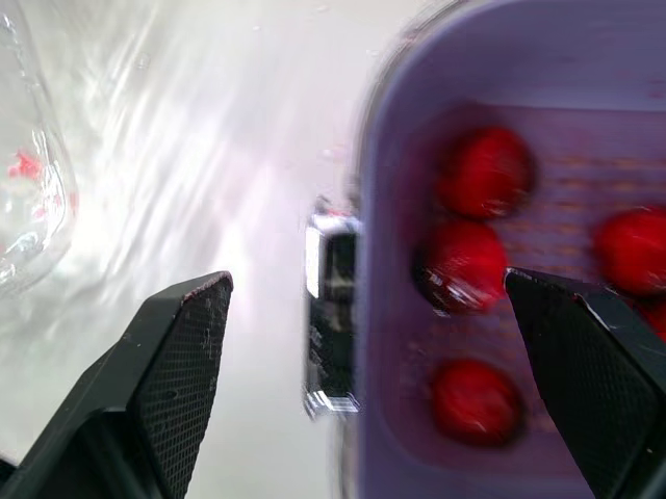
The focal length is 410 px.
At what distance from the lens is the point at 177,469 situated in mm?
67

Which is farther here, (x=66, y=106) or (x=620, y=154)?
(x=66, y=106)

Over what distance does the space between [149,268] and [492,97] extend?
14.5 cm

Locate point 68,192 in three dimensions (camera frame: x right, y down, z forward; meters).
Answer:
(-0.111, -0.024, 0.170)

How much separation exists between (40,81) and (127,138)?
1.77 inches

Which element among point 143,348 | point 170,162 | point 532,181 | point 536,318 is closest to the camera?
point 143,348

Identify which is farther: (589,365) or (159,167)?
(159,167)

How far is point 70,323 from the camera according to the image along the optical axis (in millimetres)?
174

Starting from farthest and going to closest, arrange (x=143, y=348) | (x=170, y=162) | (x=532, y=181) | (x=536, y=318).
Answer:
(x=170, y=162) → (x=532, y=181) → (x=536, y=318) → (x=143, y=348)

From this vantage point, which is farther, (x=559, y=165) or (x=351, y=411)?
(x=559, y=165)

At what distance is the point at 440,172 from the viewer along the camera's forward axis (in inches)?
5.08

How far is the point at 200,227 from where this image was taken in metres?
0.17

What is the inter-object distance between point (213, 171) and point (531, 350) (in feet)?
0.43

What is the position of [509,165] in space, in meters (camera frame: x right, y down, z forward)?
(0.052, -0.025, 0.118)

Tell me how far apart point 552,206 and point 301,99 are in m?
0.10

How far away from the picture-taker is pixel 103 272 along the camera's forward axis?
0.562 feet

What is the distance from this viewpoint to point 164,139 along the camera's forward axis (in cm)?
16.5

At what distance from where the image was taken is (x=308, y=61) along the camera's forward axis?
0.16 meters

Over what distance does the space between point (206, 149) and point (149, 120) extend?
0.03 m

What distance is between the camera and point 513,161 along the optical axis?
11.8 cm

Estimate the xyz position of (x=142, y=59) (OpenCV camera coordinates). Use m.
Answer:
(-0.078, -0.078, 0.164)

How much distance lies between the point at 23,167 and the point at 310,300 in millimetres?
159

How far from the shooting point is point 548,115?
12.9 cm
